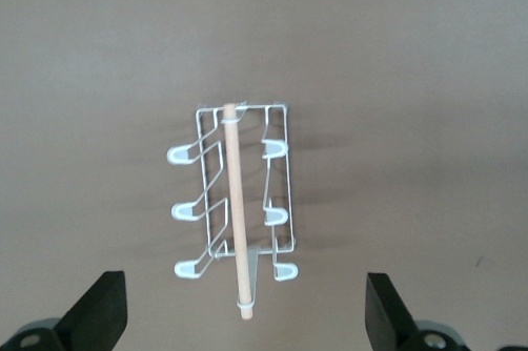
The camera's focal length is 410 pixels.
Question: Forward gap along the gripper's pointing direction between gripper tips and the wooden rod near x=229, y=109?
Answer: 10.9 inches.

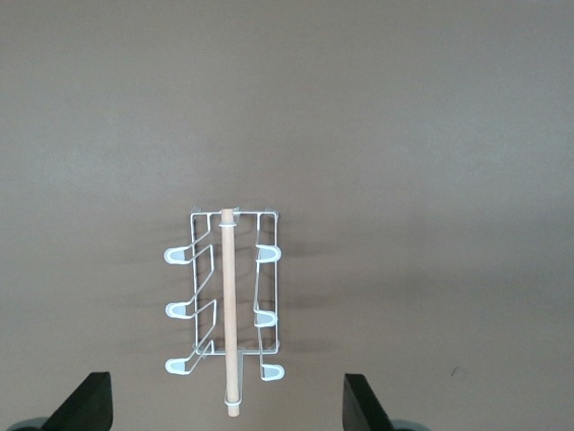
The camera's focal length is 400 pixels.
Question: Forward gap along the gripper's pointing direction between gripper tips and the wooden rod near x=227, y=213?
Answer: 11.0 inches.

